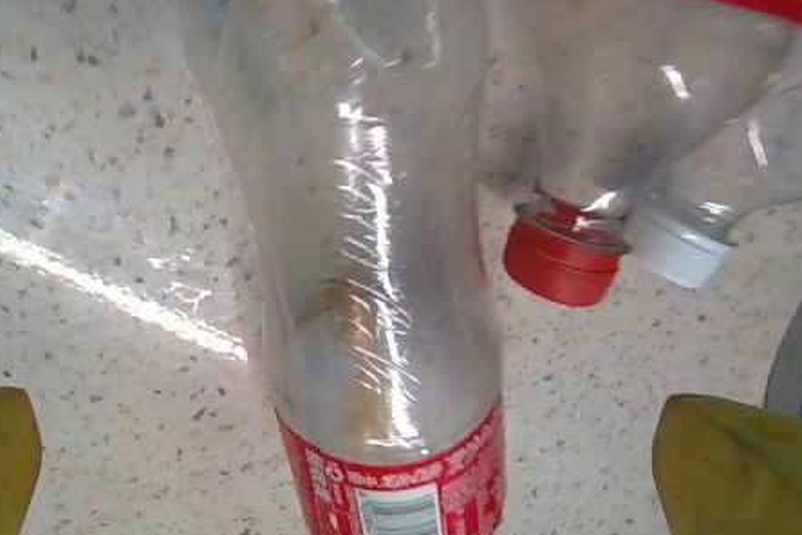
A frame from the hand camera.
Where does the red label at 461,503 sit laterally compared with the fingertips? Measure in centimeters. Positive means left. -3.0
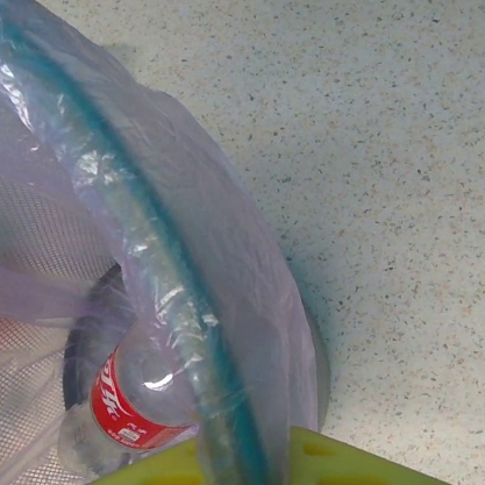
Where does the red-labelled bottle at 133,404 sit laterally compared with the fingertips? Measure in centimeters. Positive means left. +6.2
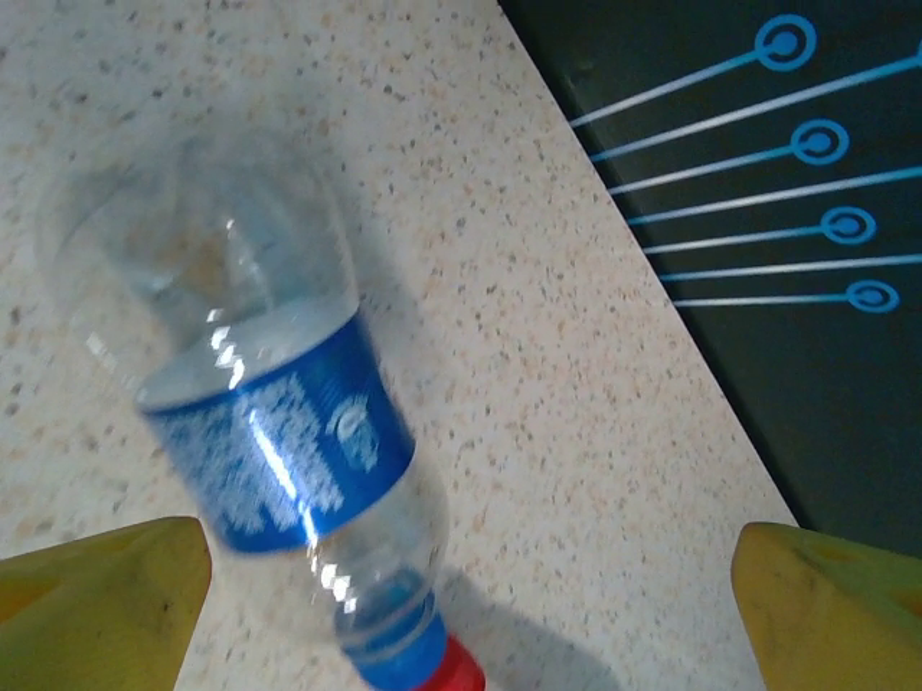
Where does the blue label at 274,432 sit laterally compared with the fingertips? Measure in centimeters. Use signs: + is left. +4.1
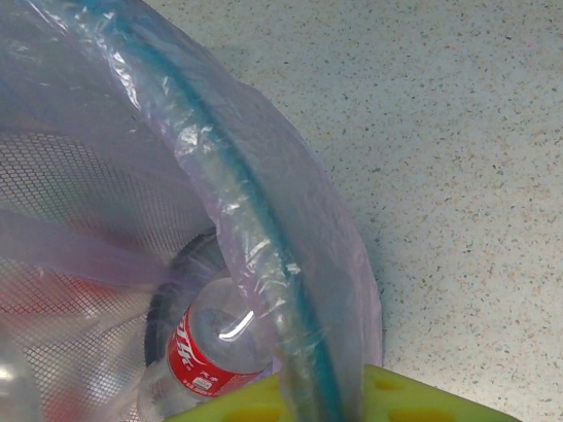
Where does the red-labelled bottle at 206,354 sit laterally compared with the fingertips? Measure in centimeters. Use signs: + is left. +7.1
